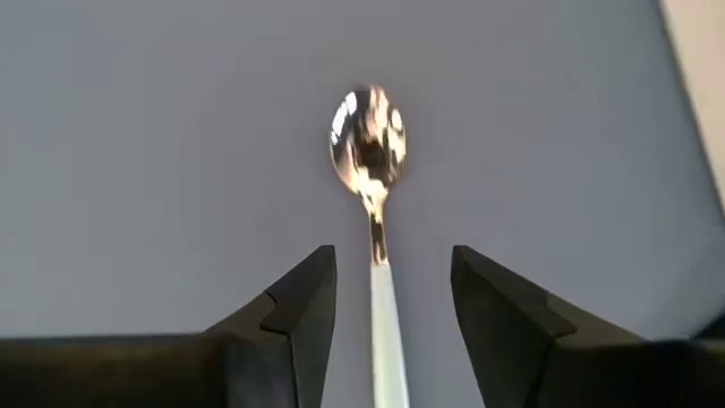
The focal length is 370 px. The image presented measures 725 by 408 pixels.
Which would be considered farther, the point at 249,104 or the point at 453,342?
the point at 453,342

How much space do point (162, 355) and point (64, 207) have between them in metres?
0.156

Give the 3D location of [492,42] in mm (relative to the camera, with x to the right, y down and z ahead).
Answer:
(55, -67, 155)

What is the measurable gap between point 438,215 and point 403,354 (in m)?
0.066

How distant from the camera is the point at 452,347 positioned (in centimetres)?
17.2

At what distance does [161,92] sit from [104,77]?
0.073 ft

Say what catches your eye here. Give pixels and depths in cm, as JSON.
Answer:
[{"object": "shiny silver spoon", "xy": [369, 138], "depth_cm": 15.4}, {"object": "handle", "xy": [383, 329], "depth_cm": 16.7}]

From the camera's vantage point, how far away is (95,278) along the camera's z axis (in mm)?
156

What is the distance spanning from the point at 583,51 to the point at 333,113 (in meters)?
0.112

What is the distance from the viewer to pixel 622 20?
0.158m

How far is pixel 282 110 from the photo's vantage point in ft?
0.501

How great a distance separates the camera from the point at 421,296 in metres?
0.168

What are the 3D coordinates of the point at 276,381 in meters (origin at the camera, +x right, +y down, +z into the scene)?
(-0.012, 0.024, 0.050)

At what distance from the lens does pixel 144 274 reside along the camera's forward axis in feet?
0.517

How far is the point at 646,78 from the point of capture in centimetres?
16.2

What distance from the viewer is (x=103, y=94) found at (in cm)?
14.7

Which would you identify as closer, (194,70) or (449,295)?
(194,70)
